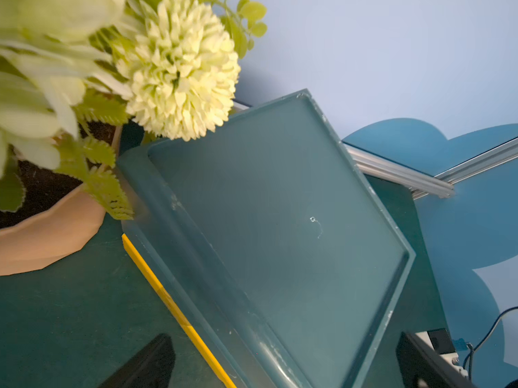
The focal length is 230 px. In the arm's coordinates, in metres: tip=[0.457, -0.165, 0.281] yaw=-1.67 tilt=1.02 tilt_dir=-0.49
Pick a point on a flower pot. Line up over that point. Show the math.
Flower pot: at (52, 229)
Where the gripper would land: (241, 316)
Gap right in the picture ≈ -0.115 m
Gap up in the picture ≈ 0.050 m
Picture right, in the arm's axes = (cos(yaw), sin(yaw)) = (cos(-1.67), sin(-1.67)) = (-0.099, -0.995)
Picture up, in the arm's axes = (-sin(yaw), cos(yaw)) = (0.995, -0.099)
Move = gap right × picture right + gap up × picture up = -0.115 × (-0.099, -0.995) + 0.050 × (0.995, -0.099) = (0.061, 0.109) m
Goal = tip + move = (0.457, -0.165) + (0.061, 0.109) = (0.518, -0.056) m
Length of the move = √(0.061² + 0.109²) = 0.125 m
Lined up before moving (within 0.02 m)? 0.125 ≥ 0.02, so no
